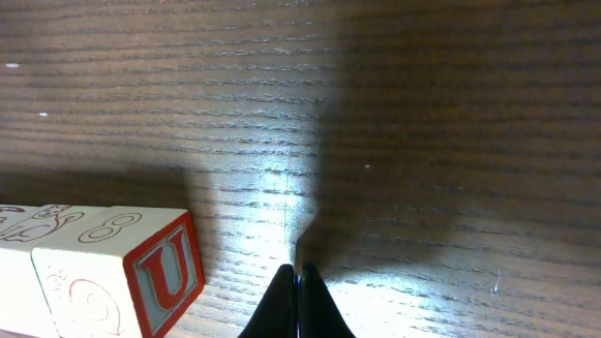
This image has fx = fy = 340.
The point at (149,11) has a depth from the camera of 0.088m.
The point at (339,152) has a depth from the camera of 0.086m.
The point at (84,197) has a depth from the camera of 0.115m.
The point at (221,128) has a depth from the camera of 0.093m.
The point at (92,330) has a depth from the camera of 0.090m.
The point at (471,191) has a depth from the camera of 0.081m.
